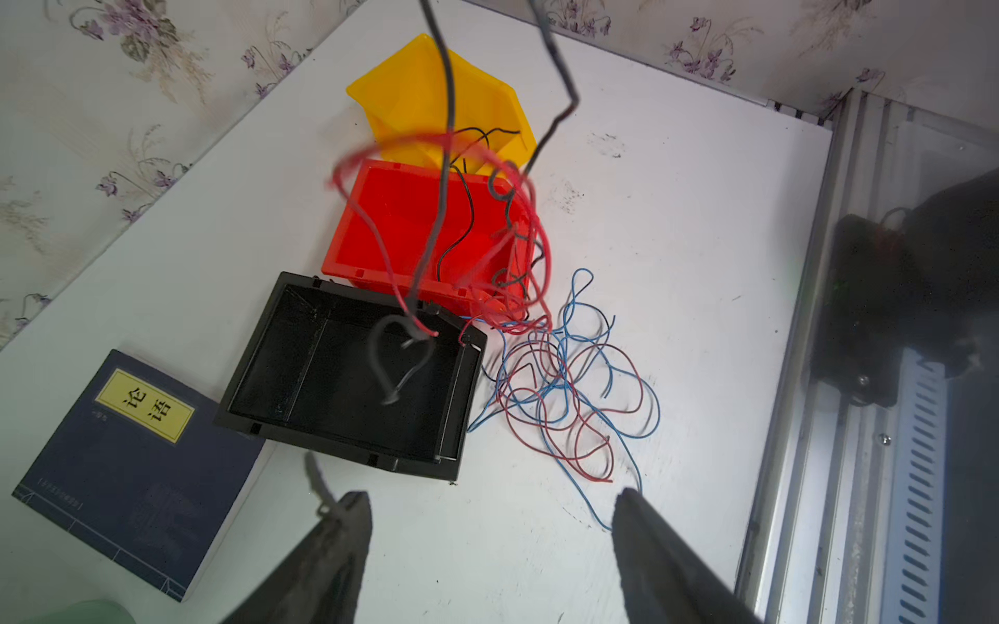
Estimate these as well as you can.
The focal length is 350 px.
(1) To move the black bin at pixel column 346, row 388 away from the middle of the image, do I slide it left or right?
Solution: left
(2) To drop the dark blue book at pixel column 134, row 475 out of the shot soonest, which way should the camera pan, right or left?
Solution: right
